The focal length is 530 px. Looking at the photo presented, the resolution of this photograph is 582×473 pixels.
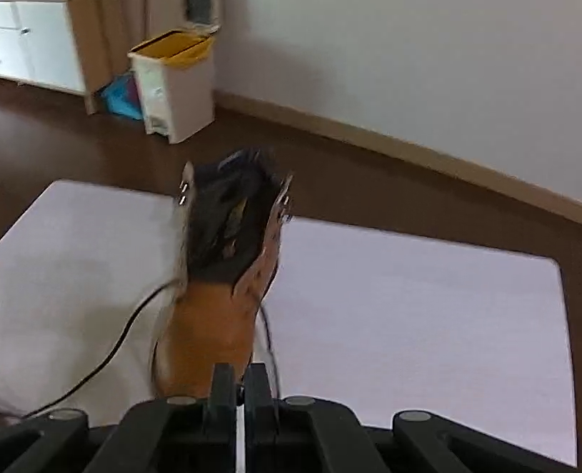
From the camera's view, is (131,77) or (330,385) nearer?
(330,385)

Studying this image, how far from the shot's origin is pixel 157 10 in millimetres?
2068

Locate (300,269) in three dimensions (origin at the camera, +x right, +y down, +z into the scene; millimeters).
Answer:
(13, 41, 680)

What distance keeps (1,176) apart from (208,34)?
1020 millimetres

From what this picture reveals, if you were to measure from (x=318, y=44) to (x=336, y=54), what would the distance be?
0.252ft

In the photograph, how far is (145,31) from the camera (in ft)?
7.056

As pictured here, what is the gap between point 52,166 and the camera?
1989 mm

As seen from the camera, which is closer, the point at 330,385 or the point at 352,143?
the point at 330,385

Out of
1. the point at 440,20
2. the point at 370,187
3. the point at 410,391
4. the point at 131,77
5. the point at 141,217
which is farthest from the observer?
the point at 131,77

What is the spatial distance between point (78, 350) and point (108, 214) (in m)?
0.250

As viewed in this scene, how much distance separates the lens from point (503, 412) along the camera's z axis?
1.699 feet

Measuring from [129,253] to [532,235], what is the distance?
1.456 meters

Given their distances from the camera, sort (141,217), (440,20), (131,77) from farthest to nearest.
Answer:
(131,77) > (440,20) > (141,217)

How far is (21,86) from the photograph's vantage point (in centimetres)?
255.2

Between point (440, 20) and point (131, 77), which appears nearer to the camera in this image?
point (440, 20)

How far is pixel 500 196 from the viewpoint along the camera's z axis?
185.9 cm

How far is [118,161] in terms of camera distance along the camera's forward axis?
2000 mm

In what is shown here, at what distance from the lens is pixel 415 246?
71.0cm

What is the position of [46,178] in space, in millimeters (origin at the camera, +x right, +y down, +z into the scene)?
(-951, -233, 1925)

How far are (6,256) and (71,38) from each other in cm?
160.8

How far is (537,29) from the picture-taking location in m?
1.425

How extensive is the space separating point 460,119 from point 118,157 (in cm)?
129.8

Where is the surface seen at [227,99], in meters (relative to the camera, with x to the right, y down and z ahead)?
(-0.263, -0.583, 2.214)
